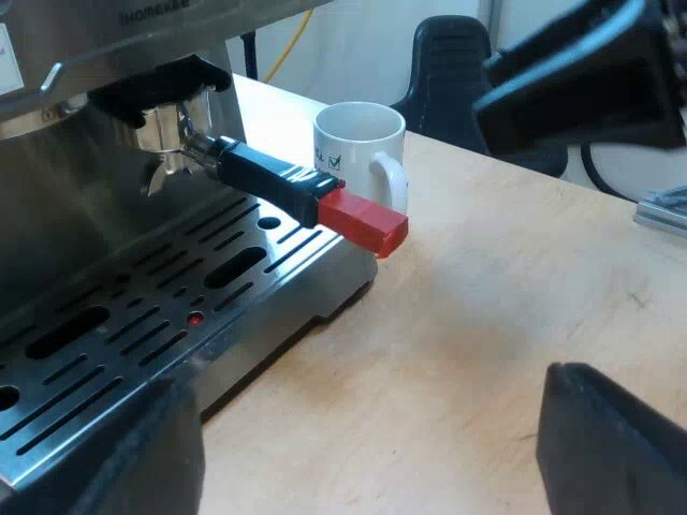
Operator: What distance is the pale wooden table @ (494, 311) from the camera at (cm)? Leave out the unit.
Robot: 51.8
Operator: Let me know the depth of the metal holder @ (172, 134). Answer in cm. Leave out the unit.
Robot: 38.3
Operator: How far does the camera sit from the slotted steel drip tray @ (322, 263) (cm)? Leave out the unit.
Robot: 47.2
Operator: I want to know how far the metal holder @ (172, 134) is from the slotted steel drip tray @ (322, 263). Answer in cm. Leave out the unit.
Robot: 14.3
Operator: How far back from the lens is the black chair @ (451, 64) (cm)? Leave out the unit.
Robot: 125.5
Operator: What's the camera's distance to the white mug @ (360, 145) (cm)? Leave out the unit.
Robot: 53.8
